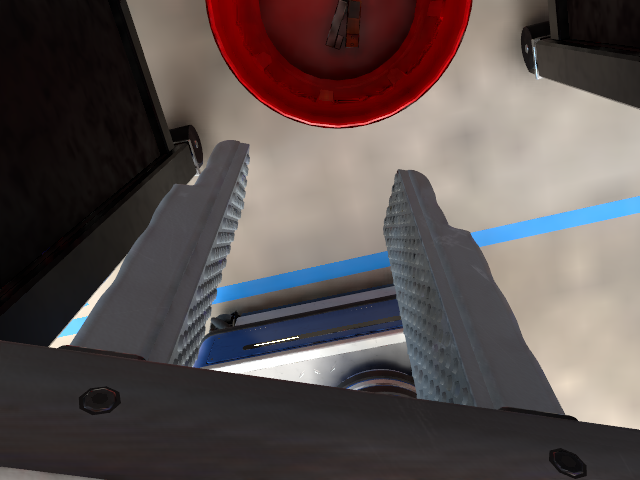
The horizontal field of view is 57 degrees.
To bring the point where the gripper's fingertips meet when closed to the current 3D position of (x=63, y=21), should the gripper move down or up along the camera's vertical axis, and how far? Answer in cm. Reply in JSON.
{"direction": "up", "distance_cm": 25.4}

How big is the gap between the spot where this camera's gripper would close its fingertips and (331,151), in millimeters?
969

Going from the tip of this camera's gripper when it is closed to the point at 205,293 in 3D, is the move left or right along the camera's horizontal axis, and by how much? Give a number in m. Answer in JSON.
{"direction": "left", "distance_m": 0.024}

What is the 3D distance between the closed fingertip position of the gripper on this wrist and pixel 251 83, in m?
0.604

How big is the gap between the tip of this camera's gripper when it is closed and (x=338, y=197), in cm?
99.3

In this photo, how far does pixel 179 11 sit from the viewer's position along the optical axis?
1.076 meters

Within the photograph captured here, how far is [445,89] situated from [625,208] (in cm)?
44.6

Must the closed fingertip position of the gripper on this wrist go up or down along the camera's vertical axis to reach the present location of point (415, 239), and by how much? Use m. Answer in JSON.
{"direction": "down", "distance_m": 0.018}

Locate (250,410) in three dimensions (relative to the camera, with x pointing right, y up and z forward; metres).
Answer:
(-0.009, -0.021, 0.073)

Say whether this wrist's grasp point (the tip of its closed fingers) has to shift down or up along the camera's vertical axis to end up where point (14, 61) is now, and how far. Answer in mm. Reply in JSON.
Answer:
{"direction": "up", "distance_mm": 166}

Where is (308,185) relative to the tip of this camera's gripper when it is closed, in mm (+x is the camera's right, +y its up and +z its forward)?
(-23, 92, 982)

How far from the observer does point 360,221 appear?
1215mm

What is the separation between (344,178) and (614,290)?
628 mm

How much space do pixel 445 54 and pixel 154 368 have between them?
2.472ft

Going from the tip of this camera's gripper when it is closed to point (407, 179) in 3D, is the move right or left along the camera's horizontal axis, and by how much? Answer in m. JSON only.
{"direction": "right", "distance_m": 0.029}

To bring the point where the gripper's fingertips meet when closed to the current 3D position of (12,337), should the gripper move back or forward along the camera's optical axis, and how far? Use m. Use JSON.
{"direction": "forward", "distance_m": 0.264}

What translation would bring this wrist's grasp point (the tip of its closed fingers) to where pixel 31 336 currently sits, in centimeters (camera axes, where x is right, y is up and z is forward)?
(-24.2, -10.0, 28.8)

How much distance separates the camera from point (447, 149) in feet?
3.792

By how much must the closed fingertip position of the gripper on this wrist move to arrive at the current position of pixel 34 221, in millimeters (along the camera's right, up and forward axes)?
(-282, 0, 376)

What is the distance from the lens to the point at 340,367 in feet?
3.378
